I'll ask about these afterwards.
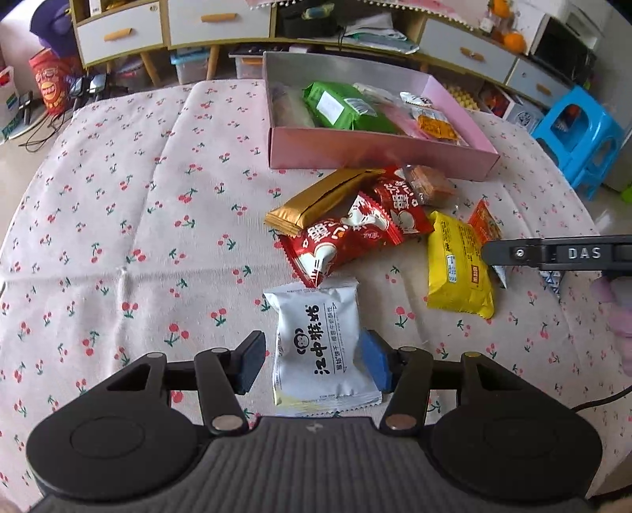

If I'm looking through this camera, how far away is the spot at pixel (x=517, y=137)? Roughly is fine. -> ~15 in
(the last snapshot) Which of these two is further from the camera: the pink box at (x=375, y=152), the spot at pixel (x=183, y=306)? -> The pink box at (x=375, y=152)
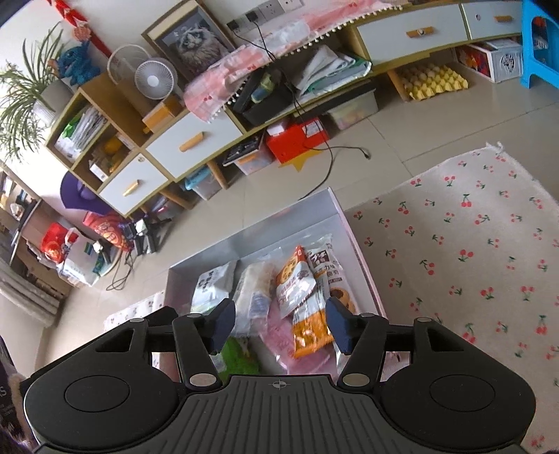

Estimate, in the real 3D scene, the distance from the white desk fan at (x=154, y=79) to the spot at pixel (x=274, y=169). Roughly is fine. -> ~25 in
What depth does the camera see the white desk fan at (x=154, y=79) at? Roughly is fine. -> ~32 in
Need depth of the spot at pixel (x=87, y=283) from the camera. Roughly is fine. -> ~59 in
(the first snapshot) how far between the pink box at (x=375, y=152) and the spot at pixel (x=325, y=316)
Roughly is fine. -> ~6 in
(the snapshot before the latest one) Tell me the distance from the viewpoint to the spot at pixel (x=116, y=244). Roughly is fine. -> ~8 in
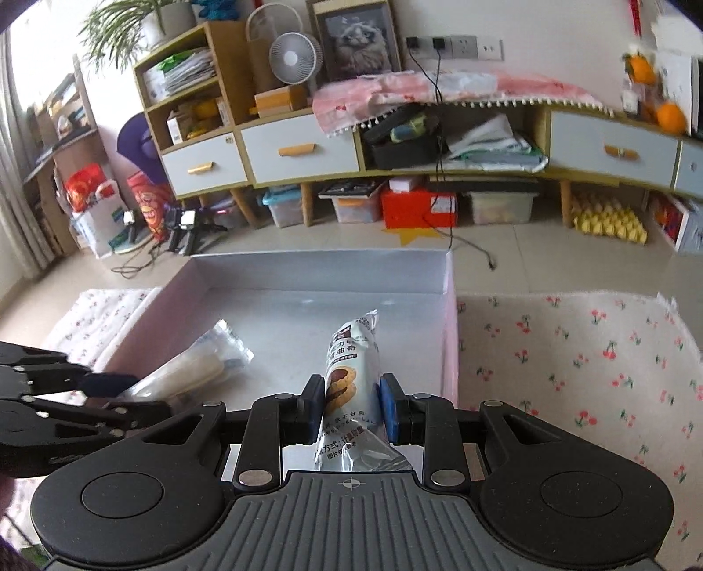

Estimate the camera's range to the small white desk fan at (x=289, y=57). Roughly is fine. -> ~32 in
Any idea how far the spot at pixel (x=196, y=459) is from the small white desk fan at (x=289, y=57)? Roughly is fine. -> ~44 in
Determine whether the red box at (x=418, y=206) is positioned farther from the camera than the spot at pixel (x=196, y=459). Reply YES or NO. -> YES
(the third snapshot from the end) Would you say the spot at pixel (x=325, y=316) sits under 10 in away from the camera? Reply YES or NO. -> YES
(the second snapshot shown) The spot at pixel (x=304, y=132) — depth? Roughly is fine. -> ~37 in
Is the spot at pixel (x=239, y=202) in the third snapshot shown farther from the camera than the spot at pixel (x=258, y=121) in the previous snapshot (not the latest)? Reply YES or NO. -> YES
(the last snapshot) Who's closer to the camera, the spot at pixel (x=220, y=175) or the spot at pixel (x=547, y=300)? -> The spot at pixel (x=547, y=300)
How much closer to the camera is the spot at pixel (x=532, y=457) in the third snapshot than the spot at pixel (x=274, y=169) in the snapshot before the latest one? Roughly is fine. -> 39 in
